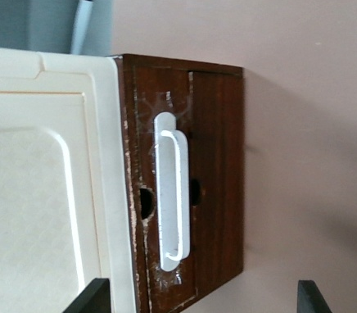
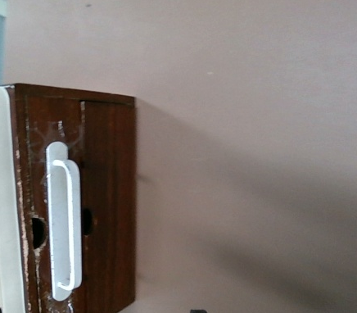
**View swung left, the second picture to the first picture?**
yes

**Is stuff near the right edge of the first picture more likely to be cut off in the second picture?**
no

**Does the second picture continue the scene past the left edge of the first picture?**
no

